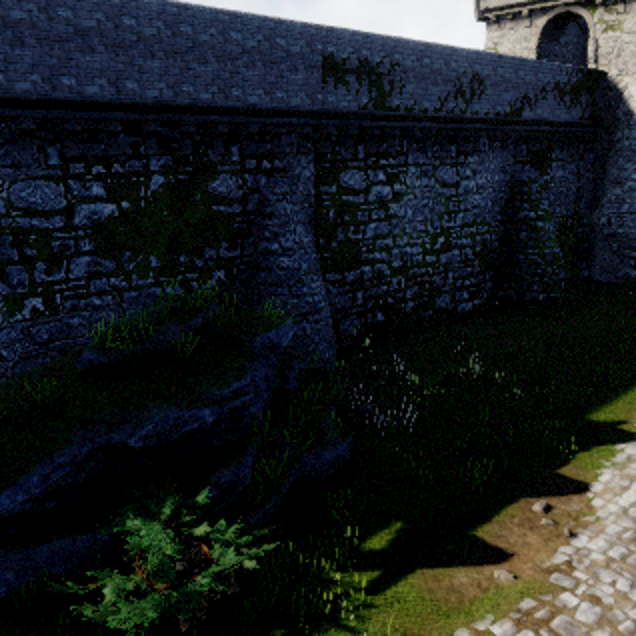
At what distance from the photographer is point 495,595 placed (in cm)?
1022

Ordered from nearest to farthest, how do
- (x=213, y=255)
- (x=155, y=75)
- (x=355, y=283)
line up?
(x=155, y=75) → (x=213, y=255) → (x=355, y=283)

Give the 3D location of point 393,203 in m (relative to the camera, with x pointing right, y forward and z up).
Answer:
(2.68, 22.32, 4.21)

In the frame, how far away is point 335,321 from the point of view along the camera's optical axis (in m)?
21.6

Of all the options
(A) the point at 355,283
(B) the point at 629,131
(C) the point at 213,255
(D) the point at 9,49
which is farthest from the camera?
(B) the point at 629,131

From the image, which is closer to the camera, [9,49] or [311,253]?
[9,49]

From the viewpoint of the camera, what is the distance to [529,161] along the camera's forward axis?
2745cm

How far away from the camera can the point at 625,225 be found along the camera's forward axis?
98.2 feet

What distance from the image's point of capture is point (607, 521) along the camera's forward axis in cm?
1194

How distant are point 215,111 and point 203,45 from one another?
5.62ft

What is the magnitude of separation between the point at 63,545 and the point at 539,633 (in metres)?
6.83

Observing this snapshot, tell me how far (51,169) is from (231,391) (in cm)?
701

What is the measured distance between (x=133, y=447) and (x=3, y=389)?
3126 mm

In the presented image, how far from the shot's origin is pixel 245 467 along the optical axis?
470 inches

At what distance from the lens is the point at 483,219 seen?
85.3 feet

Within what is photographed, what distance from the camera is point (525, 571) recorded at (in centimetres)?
1073

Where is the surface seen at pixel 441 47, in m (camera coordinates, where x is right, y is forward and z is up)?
(4.41, 21.62, 9.77)

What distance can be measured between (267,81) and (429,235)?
30.9ft

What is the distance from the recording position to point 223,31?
16054mm

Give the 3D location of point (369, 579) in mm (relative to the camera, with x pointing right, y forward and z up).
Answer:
(816, 10784, -3979)

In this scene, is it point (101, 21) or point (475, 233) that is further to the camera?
point (475, 233)

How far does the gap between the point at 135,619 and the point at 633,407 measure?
13306 millimetres
